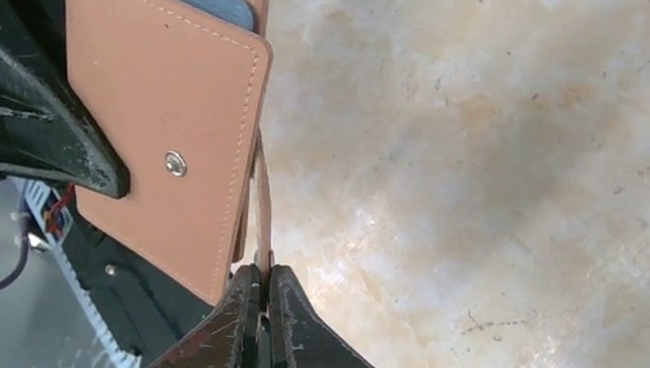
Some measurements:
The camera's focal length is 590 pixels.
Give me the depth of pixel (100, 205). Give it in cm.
From the viewpoint of this photo, pixel (100, 205) is 21.5 cm away.
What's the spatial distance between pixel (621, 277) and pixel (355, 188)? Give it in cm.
Taking depth into account, pixel (621, 277) and pixel (355, 188) are 14.7 cm apart.
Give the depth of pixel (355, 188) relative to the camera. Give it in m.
The camera sees pixel (355, 188) at a depth of 0.352 m.
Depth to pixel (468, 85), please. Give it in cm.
The distance between the lens and pixel (468, 85) is 32.1 cm.
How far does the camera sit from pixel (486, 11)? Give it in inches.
Looking through the camera, pixel (486, 11) is about 12.7 in away.
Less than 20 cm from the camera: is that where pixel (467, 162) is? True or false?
false
